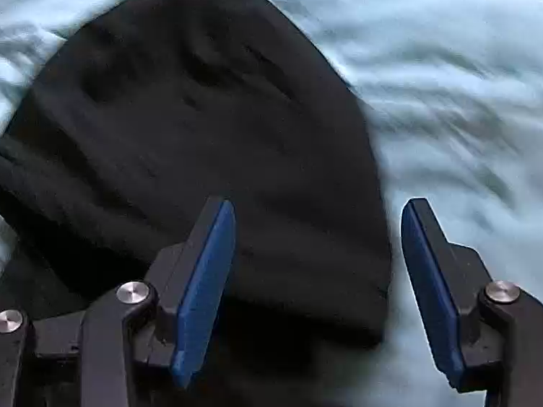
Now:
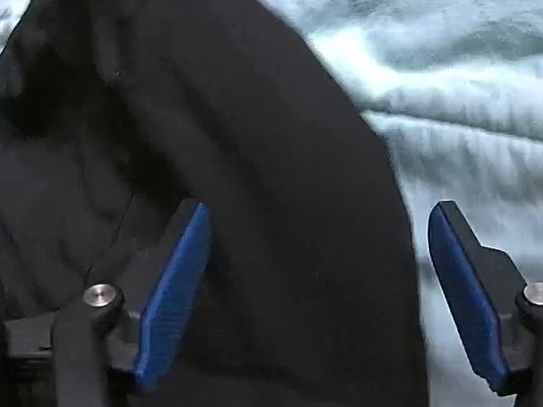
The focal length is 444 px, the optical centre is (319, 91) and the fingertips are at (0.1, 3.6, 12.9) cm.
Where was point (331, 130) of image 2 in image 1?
[331, 119]
